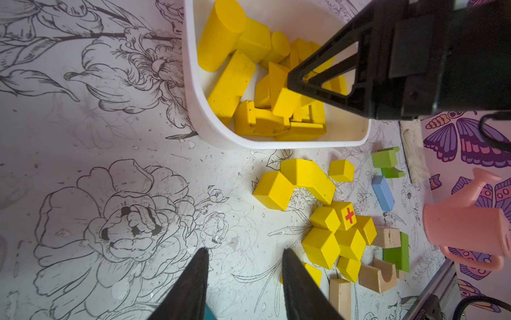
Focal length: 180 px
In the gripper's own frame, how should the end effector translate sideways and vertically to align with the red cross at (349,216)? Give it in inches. Right 5.6 in; down 3.6 in
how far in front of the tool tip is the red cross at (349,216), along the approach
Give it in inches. 4.9 in
